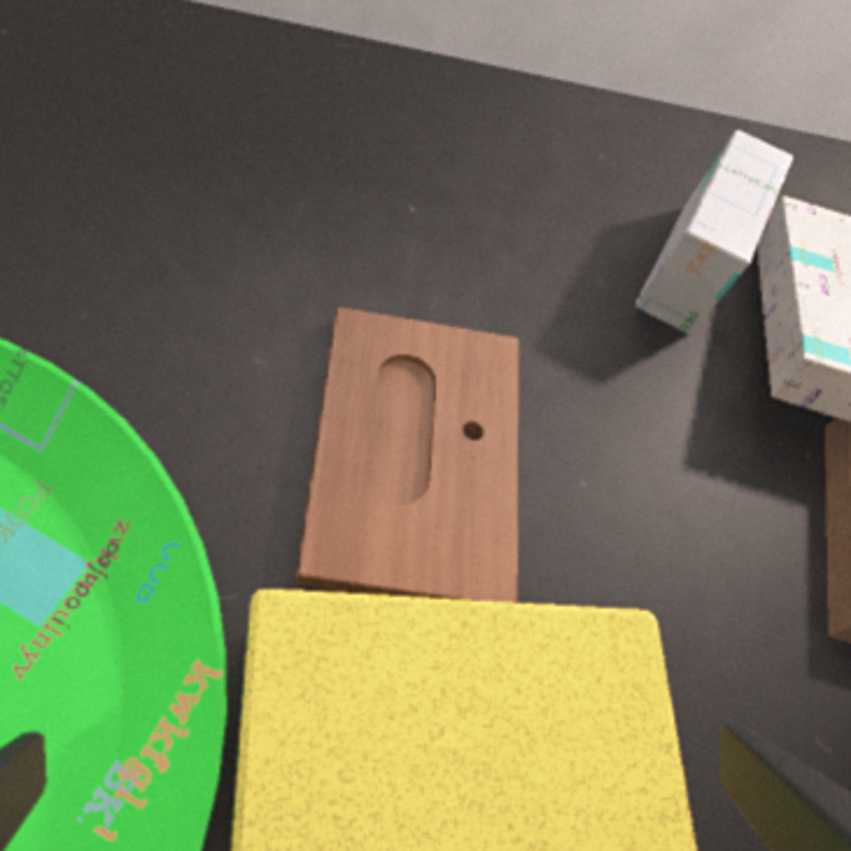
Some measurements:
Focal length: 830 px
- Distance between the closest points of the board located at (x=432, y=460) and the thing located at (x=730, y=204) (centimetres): 6
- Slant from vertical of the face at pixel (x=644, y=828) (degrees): 90
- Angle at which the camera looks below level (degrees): 58
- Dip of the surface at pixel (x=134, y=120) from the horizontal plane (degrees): 0
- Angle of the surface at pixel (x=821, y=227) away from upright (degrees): 81
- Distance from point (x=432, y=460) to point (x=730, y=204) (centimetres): 15
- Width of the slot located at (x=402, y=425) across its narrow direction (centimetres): 2
